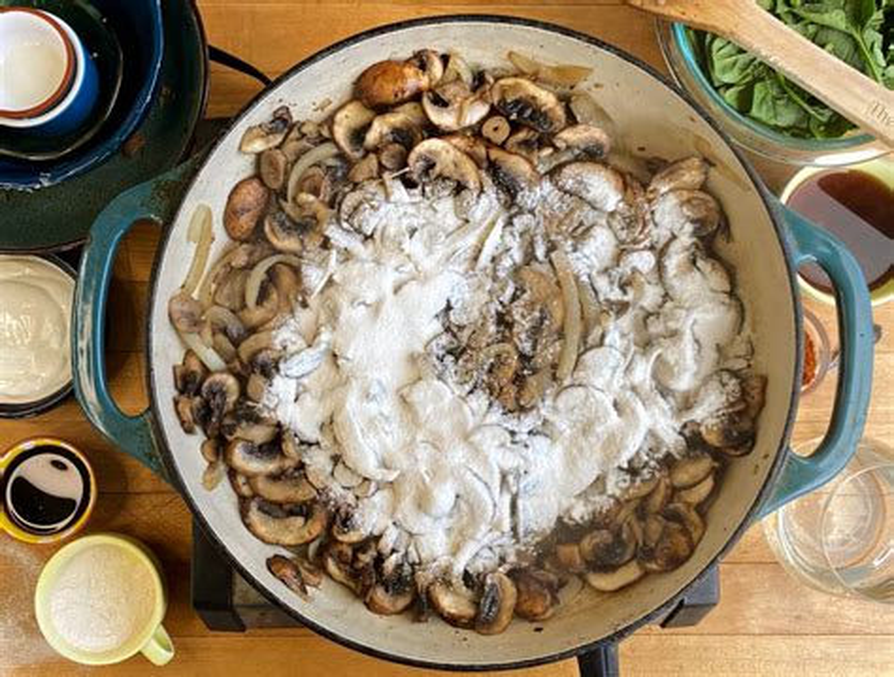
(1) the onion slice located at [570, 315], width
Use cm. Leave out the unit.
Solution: 0.7
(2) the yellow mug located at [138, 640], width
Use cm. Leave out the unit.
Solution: 6.9
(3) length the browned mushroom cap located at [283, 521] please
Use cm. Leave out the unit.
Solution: 4.0
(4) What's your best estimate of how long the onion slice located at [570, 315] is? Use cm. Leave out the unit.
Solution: 5.9
